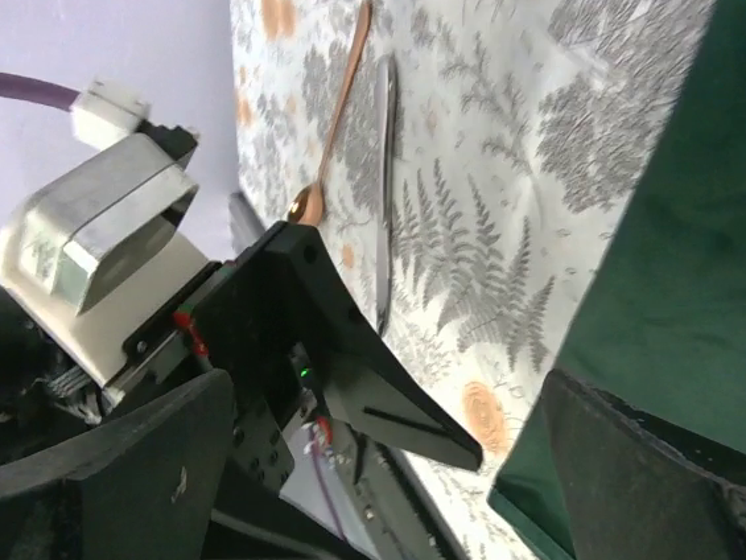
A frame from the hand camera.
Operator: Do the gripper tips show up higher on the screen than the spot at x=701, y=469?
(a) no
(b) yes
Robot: b
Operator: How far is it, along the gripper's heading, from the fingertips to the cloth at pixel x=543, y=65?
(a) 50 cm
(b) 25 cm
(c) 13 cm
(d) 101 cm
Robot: c
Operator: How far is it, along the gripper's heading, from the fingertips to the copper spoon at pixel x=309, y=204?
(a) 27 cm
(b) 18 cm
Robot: a
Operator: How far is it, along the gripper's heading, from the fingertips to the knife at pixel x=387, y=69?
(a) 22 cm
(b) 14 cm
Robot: a
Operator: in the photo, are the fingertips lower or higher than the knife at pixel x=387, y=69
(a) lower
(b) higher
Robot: a
